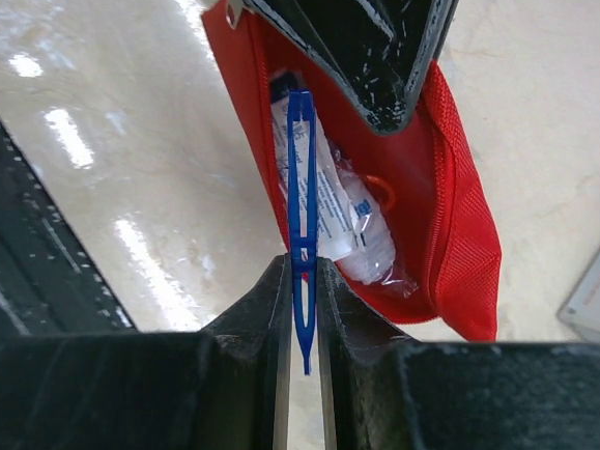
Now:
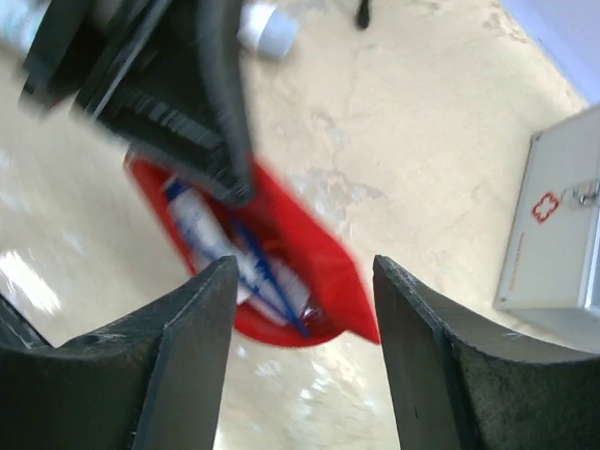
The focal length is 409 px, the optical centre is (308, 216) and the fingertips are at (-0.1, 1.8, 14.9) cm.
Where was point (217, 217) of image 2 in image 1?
[326, 138]
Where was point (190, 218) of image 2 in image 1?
[289, 130]
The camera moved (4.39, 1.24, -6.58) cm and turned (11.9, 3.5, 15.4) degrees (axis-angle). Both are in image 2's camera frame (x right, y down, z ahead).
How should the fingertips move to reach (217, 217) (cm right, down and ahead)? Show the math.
Same point in image 1: (326, 138)
Lens distortion: small
Without the rotation = (326, 138) rotated by (-11.9, -3.5, -15.4) degrees = (291, 224)
Disparity in x = 291 - 217 = 74 px
Pixels from centre = 291 - 308 = -17 px
Depth = (focal length × move right - pixels from centre × move ahead) / disparity = (409 × 4.39 - (-17) × (-6.58)) / 74 = (1795.51 - 111.86) / 74 = 1683.65 / 74 = 22.8 cm
Right of the camera = (x - centre x) × depth / focal length = (217 - 308) × 22.8 / 409 = -5.1 cm
Down from the camera = (y - centre y) × depth / focal length = (217 - 216) × 22.8 / 409 = 0.1 cm
Offset = (right, down, depth) - fingertips = (-5.1, 0.1, 22.8) - (-0.1, 1.8, 14.9) = (-5.0, -1.7, 7.9) cm
If I closed now, would that point be between the fingertips? no
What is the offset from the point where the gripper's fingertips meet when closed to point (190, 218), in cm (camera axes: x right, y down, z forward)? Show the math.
Same point in image 1: (289, 130)
Lens distortion: small
Without the rotation = (289, 130) rotated by (-11.9, -3.5, -15.4) degrees = (254, 226)
Disparity in x = 254 - 190 = 64 px
Pixels from centre = 254 - 308 = -54 px
Depth = (focal length × move right - pixels from centre × move ahead) / disparity = (409 × 4.39 - (-54) × (-6.58)) / 64 = (1795.51 - 355.32) / 64 = 1440.19 / 64 = 22.5 cm
Right of the camera = (x - centre x) × depth / focal length = (190 - 308) × 22.5 / 409 = -6.5 cm
Down from the camera = (y - centre y) × depth / focal length = (218 - 216) × 22.5 / 409 = 0.1 cm
Offset = (right, down, depth) - fingertips = (-6.5, 0.1, 22.5) - (-0.1, 1.8, 14.9) = (-6.4, -1.7, 7.6) cm
If I closed now, would that point be between the fingertips? no
